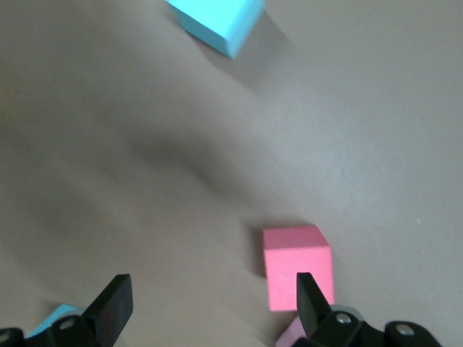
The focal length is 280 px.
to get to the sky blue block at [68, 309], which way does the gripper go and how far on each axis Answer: Left by 186mm, down by 121mm, forward by 158mm.
